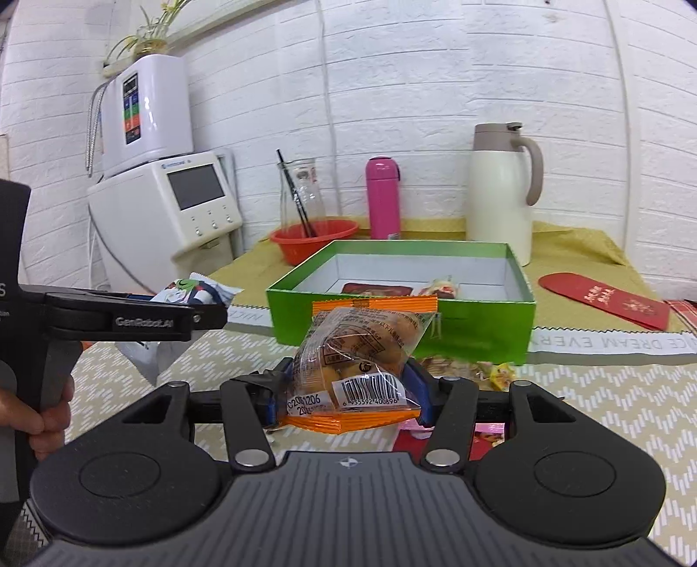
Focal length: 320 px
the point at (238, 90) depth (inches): 28.1
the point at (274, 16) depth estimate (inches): 23.5
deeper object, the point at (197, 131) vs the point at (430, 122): point at (197, 131)
